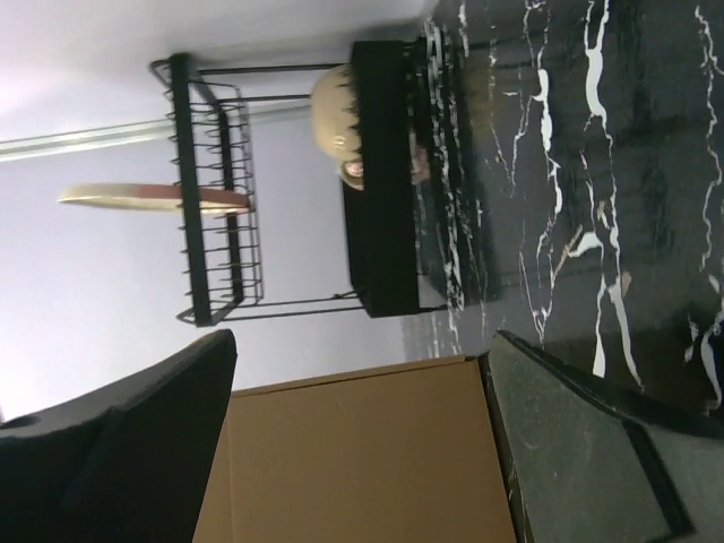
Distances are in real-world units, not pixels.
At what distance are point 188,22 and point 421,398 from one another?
0.332 m

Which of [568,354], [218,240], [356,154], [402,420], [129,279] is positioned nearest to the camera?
[568,354]

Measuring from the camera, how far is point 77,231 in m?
0.858

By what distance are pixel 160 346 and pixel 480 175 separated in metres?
0.852

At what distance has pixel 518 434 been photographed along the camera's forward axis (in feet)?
0.397

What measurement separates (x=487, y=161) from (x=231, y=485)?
264 mm

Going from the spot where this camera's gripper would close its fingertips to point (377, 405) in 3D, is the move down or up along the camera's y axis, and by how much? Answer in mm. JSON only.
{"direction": "down", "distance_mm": 71}

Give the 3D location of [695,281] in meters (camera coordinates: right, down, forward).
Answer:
(0.075, 0.001, 0.099)

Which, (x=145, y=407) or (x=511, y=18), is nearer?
(x=145, y=407)

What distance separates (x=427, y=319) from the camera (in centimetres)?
54.6

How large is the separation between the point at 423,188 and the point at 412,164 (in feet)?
0.119

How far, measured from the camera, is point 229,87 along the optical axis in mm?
503

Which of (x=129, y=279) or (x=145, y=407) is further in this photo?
(x=129, y=279)

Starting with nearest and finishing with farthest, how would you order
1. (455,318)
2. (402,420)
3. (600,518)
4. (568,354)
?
(600,518)
(568,354)
(402,420)
(455,318)

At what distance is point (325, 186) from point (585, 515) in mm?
816

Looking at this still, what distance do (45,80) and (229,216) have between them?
0.784 feet

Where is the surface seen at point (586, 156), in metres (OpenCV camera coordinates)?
(0.069, -0.037, 0.137)

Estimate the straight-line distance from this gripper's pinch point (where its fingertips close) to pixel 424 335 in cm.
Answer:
45.5

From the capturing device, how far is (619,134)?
0.390 feet

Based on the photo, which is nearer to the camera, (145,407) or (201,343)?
(145,407)

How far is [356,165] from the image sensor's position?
50.3 cm

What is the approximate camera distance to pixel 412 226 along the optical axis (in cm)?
44.4

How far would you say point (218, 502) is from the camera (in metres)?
0.296

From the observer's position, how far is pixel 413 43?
1.251ft

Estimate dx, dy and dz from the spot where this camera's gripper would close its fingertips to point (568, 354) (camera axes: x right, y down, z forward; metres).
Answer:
(0.080, 0.011, 0.021)

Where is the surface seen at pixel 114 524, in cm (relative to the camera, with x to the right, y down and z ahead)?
(-4.4, 4.4, 7.7)

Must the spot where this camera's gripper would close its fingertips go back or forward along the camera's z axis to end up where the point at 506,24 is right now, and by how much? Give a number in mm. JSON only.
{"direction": "forward", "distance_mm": 33}
